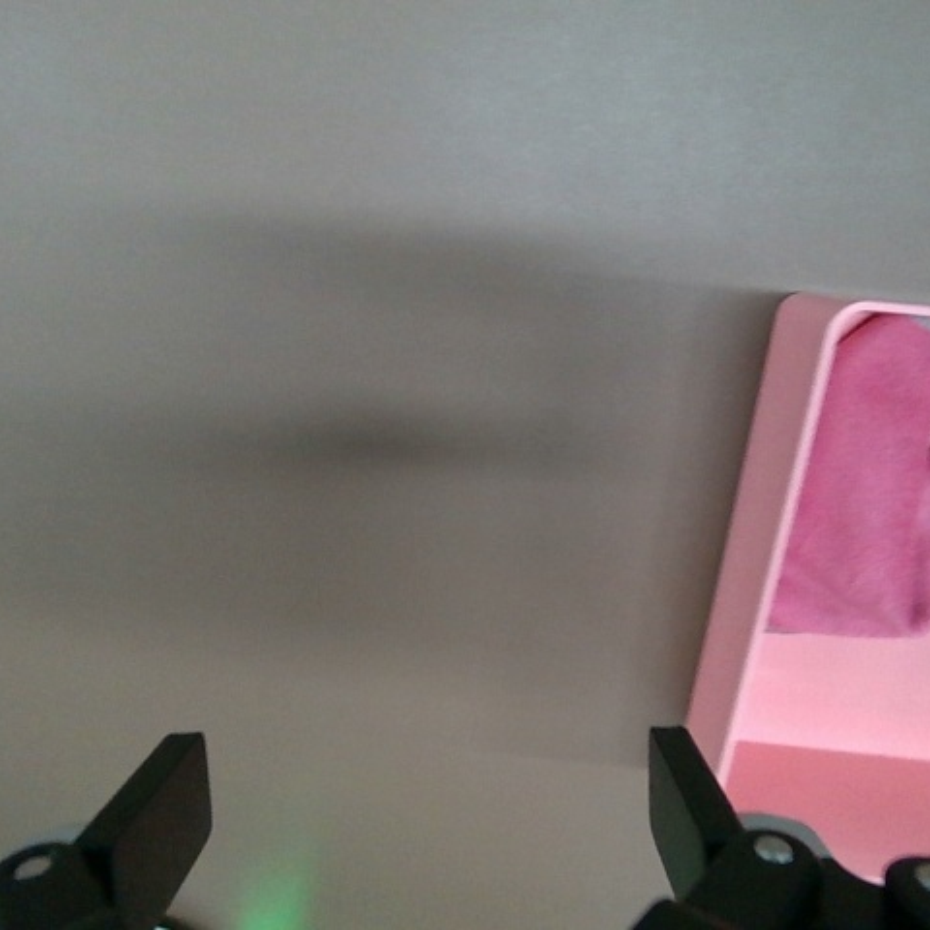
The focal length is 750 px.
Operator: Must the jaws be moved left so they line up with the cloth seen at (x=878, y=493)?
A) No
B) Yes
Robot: A
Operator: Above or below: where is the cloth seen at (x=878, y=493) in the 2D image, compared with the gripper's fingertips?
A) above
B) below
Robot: A
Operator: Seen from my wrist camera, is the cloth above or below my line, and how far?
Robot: 18 mm up.
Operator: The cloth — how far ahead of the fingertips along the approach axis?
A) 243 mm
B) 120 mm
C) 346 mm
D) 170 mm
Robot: A
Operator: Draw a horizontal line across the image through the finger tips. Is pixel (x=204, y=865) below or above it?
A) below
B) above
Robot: A
